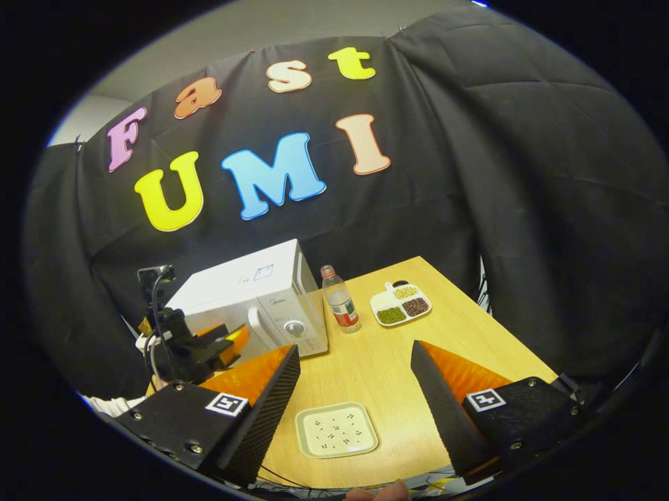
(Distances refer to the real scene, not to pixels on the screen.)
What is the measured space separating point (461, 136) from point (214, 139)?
91.9 centimetres

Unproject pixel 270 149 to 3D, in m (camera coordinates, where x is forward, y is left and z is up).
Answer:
(0.737, 0.247, 0.432)

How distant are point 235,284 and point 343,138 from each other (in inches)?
27.68

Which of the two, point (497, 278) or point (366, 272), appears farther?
point (366, 272)

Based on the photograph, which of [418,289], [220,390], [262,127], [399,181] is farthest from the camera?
[399,181]

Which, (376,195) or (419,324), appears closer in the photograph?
(419,324)

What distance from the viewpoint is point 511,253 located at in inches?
22.59

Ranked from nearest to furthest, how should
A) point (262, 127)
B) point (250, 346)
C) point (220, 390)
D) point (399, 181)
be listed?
point (220, 390) < point (250, 346) < point (262, 127) < point (399, 181)

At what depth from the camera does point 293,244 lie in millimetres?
633

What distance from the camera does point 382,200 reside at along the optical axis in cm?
85.1

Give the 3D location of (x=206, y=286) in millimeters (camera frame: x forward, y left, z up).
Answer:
(519, 344, -105)

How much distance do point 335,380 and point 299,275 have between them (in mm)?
288

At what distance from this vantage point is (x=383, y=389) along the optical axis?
1.168ft

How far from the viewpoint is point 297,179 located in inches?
31.16

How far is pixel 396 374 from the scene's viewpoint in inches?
15.07

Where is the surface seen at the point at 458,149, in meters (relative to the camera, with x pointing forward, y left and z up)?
(0.631, -0.433, 0.416)

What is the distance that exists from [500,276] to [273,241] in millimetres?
873

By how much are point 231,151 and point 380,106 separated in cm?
63.2

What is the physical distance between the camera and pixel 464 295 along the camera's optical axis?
1.735ft

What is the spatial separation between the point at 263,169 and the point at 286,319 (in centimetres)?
62.3

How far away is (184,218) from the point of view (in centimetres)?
73.4

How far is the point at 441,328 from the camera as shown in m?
0.46
